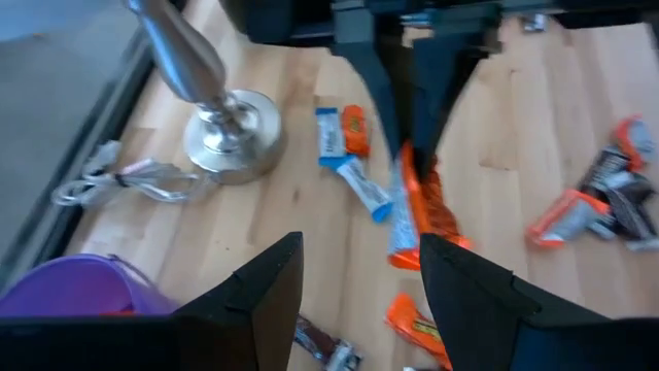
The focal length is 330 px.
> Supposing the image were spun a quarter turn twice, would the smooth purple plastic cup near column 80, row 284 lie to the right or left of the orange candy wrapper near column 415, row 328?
Right
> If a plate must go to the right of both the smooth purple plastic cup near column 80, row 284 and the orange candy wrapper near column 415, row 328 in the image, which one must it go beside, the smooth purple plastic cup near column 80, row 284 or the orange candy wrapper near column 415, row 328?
The orange candy wrapper
